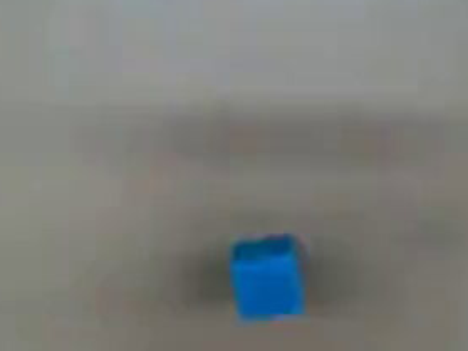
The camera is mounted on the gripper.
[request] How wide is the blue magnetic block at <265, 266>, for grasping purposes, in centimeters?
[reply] 3.9 cm
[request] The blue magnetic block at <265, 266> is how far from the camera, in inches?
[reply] 14.1 in
